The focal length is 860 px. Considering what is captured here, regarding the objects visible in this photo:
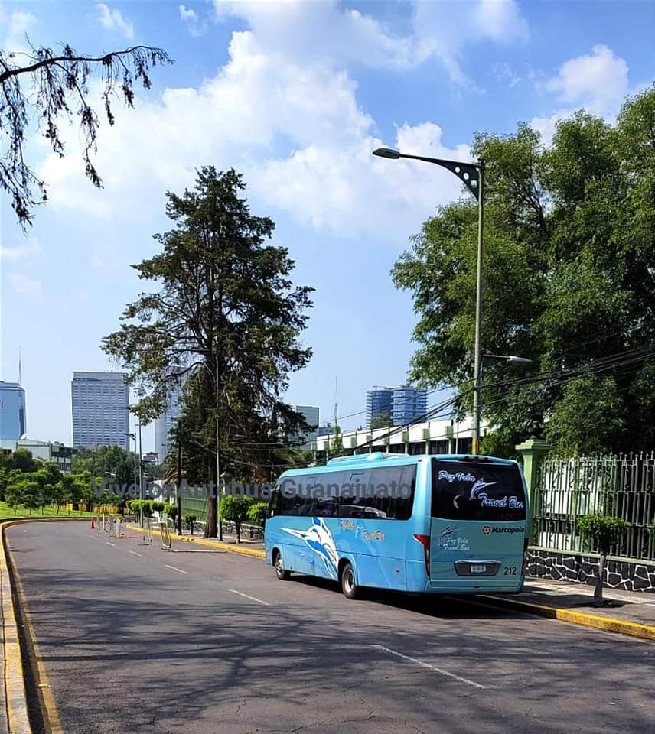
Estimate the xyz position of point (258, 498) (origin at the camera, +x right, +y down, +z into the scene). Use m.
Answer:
(-3.84, 7.27, 47.41)

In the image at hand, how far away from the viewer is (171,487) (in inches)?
2472

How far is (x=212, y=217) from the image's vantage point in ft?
151

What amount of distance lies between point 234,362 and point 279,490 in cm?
2281

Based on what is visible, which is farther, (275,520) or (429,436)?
(429,436)

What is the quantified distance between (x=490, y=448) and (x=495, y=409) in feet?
29.3

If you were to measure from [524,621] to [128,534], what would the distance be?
41924 mm

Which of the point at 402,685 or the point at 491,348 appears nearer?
the point at 402,685

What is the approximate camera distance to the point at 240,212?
4688cm

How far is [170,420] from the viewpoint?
5019 cm

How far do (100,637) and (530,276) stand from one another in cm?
2099

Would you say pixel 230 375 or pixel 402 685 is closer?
pixel 402 685

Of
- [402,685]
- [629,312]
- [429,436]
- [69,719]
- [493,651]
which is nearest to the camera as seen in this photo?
[69,719]

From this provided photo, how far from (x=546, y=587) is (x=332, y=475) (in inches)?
203

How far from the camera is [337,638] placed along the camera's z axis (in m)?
11.6

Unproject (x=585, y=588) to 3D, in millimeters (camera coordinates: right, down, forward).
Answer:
(5332, 4573, 17672)

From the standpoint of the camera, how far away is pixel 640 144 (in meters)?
27.4

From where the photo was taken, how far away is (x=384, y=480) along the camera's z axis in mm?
16516

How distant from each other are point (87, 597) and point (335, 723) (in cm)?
1031

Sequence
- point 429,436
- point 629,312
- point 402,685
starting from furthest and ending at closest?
1. point 429,436
2. point 629,312
3. point 402,685

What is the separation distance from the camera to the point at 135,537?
47406 millimetres

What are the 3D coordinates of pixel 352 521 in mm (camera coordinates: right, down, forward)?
(511, 3185, 17594)

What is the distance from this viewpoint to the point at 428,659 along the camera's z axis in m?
10.1
